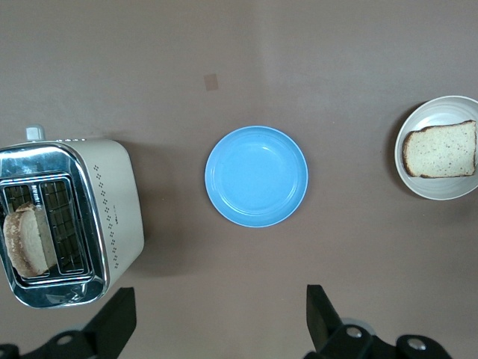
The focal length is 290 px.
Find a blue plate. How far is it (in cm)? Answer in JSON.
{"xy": [256, 176], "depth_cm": 57.6}
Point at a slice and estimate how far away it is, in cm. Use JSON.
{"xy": [437, 151], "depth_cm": 55.3}
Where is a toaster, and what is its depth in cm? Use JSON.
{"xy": [78, 182], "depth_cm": 40.4}
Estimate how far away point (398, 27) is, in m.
0.535
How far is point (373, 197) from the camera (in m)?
0.589
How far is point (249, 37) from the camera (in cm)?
54.0
